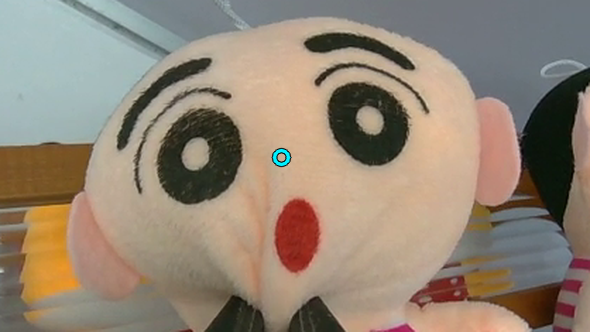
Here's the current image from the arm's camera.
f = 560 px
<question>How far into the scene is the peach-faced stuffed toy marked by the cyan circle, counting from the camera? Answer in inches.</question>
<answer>4.8</answer>
